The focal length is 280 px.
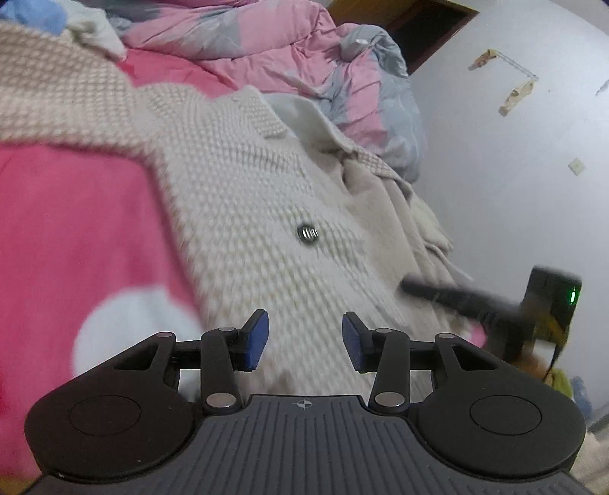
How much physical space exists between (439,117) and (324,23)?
4.375 feet

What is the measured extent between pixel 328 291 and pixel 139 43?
0.58 metres

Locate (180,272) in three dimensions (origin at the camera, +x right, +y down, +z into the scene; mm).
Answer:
(-91, 16, 191)

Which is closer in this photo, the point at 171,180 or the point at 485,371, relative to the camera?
the point at 485,371

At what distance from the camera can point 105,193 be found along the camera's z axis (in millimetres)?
186

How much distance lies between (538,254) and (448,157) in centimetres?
83.2

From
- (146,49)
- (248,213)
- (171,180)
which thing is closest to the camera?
(171,180)

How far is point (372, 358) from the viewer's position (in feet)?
0.33

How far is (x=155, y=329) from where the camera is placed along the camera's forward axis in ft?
0.51

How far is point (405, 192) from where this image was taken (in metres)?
0.65

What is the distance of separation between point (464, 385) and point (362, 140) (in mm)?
785

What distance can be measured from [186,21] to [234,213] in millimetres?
516

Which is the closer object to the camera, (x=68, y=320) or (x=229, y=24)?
(x=68, y=320)

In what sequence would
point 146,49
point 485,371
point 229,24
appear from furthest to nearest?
point 229,24 > point 146,49 > point 485,371

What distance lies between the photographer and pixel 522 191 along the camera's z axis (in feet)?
4.07

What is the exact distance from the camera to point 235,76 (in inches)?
21.91

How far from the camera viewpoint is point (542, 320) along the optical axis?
199mm

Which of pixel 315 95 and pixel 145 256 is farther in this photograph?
pixel 315 95

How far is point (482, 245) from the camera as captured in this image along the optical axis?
139.8 centimetres

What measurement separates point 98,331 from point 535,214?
174.0cm

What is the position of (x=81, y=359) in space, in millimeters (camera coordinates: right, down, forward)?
(-127, 61, 114)

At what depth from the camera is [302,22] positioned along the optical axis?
2.088ft

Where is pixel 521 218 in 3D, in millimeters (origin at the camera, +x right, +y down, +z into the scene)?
(1181, -179, 1241)
